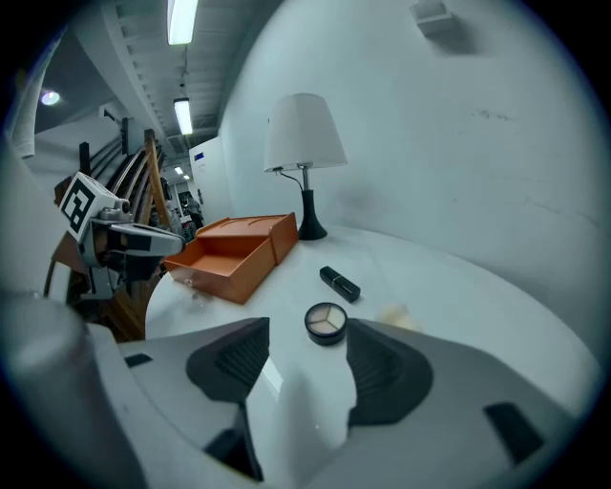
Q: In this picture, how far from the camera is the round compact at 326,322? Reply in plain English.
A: It's 5.8 inches away.
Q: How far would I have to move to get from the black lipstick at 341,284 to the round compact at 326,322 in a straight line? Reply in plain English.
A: Roughly 2.6 inches in a straight line.
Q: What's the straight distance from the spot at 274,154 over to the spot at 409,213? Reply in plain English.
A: ~14.0 inches
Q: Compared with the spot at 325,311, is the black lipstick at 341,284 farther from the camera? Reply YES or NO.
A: YES
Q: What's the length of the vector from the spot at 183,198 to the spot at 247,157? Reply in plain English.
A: approx 152.4 inches
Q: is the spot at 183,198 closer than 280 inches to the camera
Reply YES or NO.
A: YES
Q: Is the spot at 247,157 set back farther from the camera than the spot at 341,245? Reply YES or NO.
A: YES
